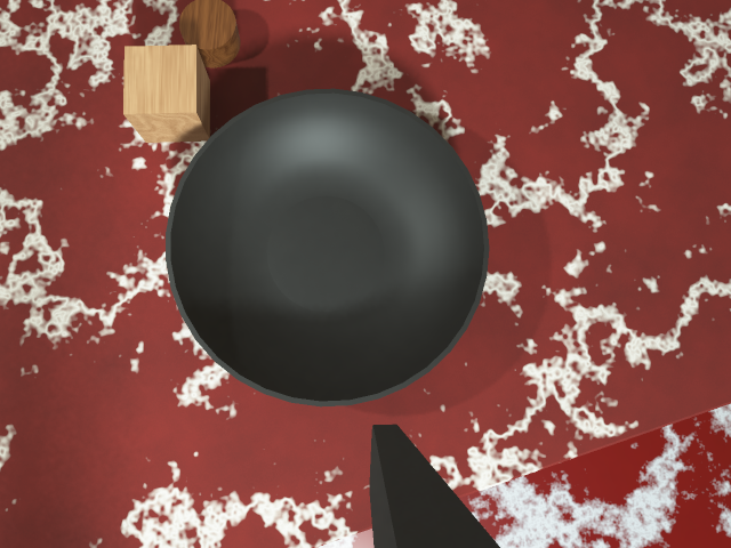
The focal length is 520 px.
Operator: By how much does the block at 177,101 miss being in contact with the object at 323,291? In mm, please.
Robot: About 17 mm
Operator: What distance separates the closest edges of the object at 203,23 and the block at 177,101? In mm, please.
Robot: About 10 mm
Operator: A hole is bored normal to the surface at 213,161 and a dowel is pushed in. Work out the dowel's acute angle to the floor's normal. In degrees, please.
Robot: About 60°
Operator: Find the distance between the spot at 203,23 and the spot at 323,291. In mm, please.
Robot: About 196 mm
